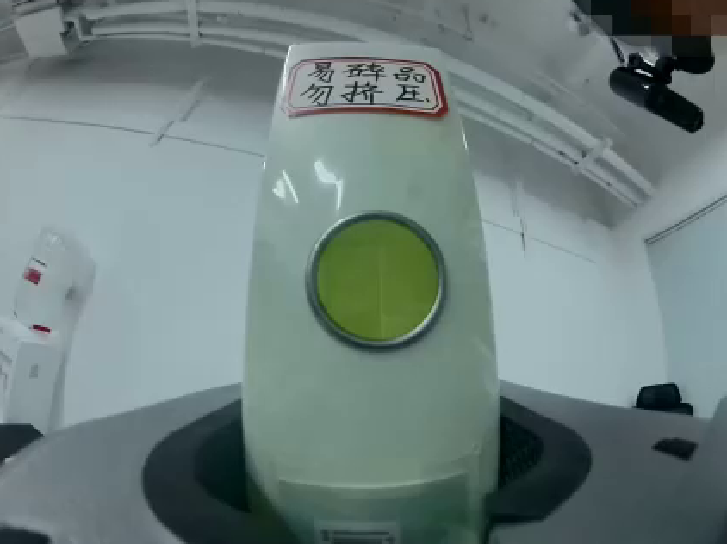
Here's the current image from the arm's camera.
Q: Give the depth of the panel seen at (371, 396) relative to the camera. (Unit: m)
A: 0.067 m.
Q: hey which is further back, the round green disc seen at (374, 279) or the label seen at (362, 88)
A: the label
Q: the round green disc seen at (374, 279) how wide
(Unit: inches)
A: I'd say 1.6 in.
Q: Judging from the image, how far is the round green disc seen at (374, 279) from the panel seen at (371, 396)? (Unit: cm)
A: My estimate is 3.4 cm.
